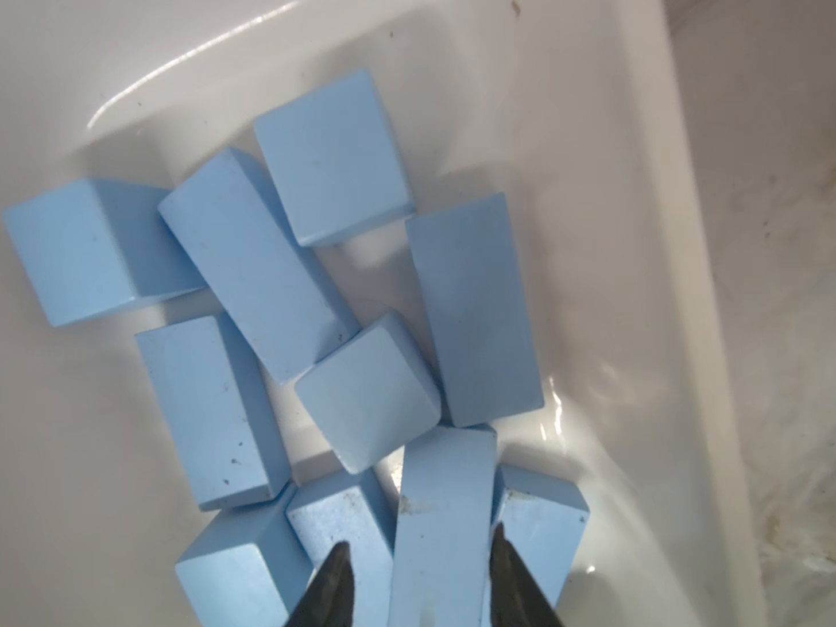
Before approaching the white tray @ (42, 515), the arm must first move 10.0 cm to the left and 0.5 cm up.
The approach-axis offset between the TCP and the white tray is 0.8 cm.
